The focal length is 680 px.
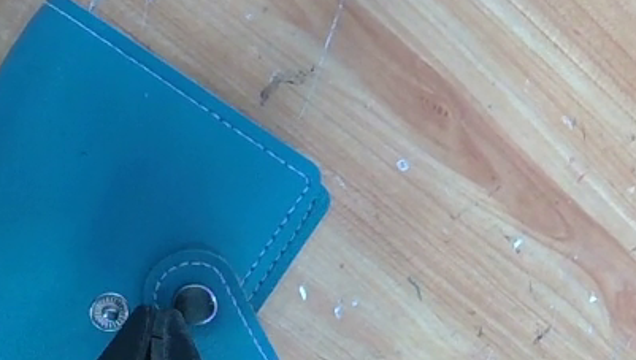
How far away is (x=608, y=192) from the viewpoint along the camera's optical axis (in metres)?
0.20

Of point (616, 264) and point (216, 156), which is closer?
point (216, 156)

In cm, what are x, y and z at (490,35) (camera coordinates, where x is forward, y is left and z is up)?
(18.0, -4.0, 3.5)

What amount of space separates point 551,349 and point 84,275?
0.430 ft

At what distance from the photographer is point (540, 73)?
0.19m

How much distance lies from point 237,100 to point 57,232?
0.05 metres

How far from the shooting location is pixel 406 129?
177 millimetres

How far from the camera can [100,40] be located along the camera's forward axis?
13.4 cm

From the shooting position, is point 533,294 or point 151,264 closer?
point 151,264

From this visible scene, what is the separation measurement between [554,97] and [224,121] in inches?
3.52

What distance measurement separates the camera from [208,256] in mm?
146

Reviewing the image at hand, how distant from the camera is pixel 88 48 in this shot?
13.4 cm

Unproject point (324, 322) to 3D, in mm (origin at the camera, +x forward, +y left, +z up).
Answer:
(178, -1, -37)

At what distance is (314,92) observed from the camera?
0.17 metres

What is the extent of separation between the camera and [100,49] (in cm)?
13.5

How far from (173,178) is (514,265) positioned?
0.322 ft

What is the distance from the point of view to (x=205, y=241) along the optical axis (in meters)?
0.15

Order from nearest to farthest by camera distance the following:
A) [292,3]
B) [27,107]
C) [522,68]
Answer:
[27,107] < [292,3] < [522,68]

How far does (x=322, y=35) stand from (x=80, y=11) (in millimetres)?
58

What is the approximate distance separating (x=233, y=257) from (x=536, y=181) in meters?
0.09

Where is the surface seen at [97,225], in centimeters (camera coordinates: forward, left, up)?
(13.9, 4.7, -1.0)

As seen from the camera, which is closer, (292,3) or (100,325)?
(100,325)

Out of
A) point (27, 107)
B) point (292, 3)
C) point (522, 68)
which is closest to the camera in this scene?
point (27, 107)
